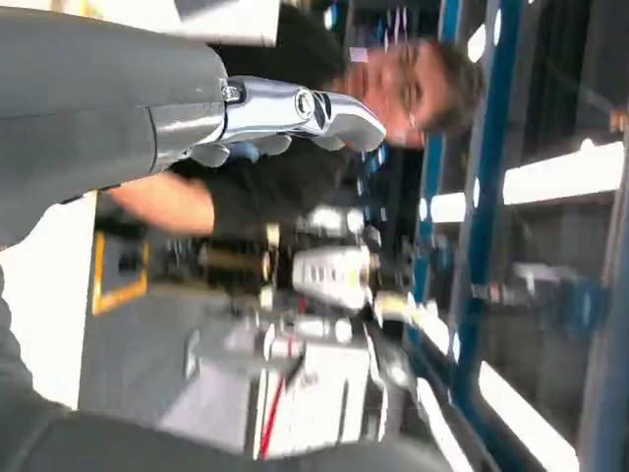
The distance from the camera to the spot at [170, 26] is 57.7 cm.
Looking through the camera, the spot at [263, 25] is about 58.5 cm away.
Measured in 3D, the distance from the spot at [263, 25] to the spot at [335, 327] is 186.3 cm.
